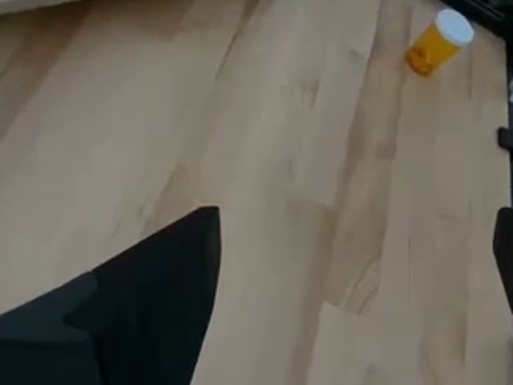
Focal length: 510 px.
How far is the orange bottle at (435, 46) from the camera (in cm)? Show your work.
Physical span ≈ 7.6 cm
Edges: (413, 69), (464, 18)
Span in pixels = √((464 − 413)² + (69 − 18)²) = 72 px
Depth = focal length × physical span / span in pixels = 510 × 7.6 / 72 = 53.8 cm
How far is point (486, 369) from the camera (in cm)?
43.3
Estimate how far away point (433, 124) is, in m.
0.547
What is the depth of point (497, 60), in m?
0.666
